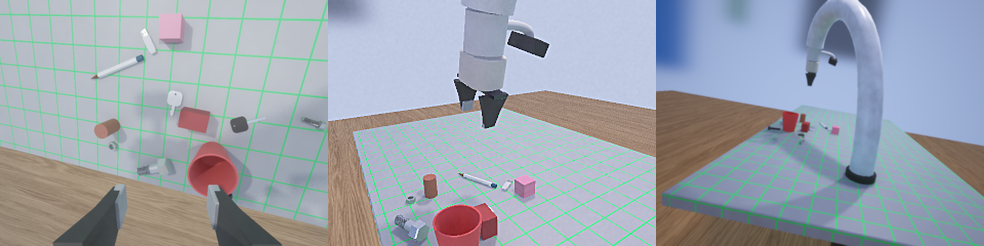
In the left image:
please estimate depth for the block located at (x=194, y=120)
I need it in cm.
29.1 cm.
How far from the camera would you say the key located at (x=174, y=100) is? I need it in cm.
33.1 cm.
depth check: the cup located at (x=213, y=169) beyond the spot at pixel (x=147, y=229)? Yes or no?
No.
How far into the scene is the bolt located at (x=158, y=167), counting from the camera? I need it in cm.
34.5 cm.
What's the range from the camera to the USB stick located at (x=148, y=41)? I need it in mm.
313 mm.
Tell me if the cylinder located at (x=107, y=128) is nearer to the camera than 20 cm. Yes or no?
No.
